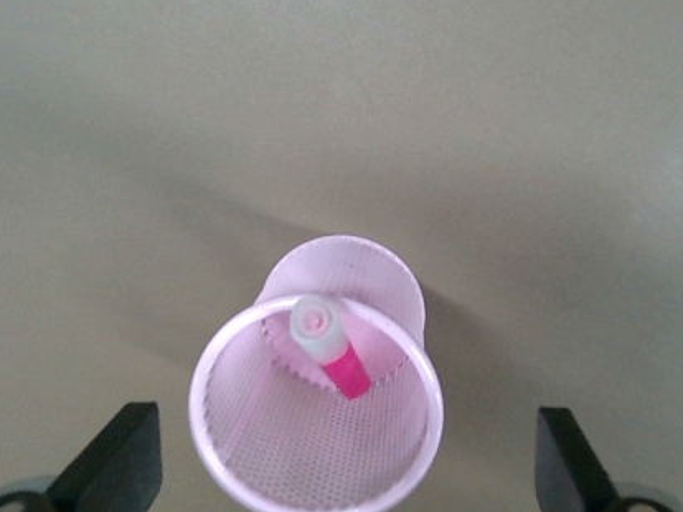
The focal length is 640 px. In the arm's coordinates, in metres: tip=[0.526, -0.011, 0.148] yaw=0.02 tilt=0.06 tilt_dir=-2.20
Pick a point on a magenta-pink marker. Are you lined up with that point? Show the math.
Magenta-pink marker: at (329, 350)
Where the gripper would land: (379, 287)
Gap right in the picture ≈ -0.012 m
Gap up in the picture ≈ 0.005 m, after correcting for the viewing angle (in raw pixels, the point is below the landing spot)
Picture right, in the arm's axes = (cos(yaw), sin(yaw)) = (cos(0.02), sin(0.02)) = (1.000, 0.020)
Picture up, in the arm's axes = (-sin(yaw), cos(yaw)) = (-0.020, 1.000)
Move = gap right × picture right + gap up × picture up = -0.012 × (1.000, 0.020) + 0.005 × (-0.020, 1.000) = (-0.012, 0.005) m
New position = tip + move = (0.526, -0.011) + (-0.012, 0.005) = (0.514, -0.006) m
Length of the move = √((-0.012)² + 0.005²) = 0.013 m
Lined up (within 0.02 m)? 0.013 < 0.02, so yes
